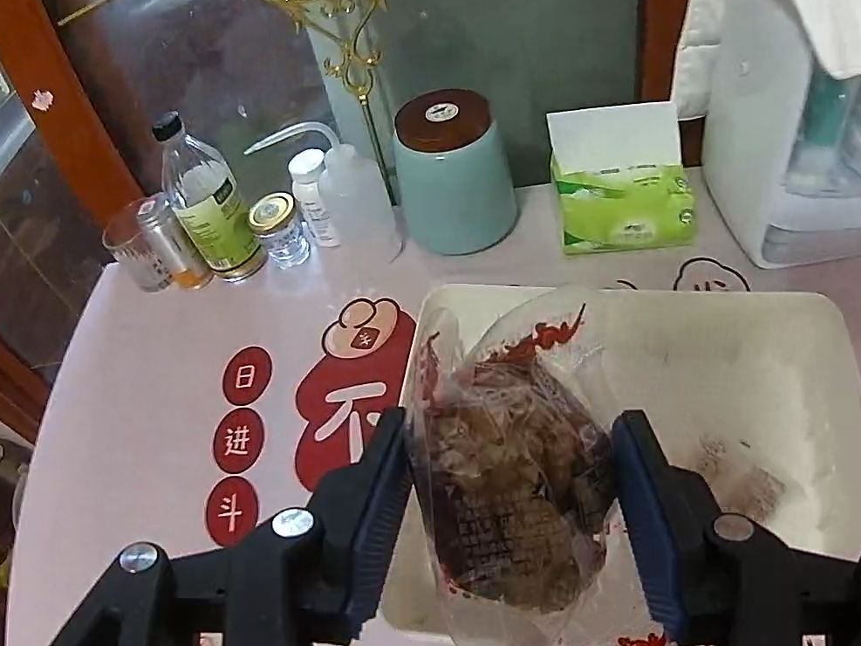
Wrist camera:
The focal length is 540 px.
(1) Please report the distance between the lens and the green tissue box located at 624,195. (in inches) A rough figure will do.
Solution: 18
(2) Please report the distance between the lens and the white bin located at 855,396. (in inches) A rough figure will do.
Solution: 12
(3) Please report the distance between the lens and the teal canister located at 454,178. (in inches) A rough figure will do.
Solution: 18
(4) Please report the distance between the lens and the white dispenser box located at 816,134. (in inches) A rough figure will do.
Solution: 14
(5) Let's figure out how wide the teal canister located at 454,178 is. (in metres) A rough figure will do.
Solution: 0.10
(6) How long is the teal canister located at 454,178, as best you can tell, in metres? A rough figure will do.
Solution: 0.15
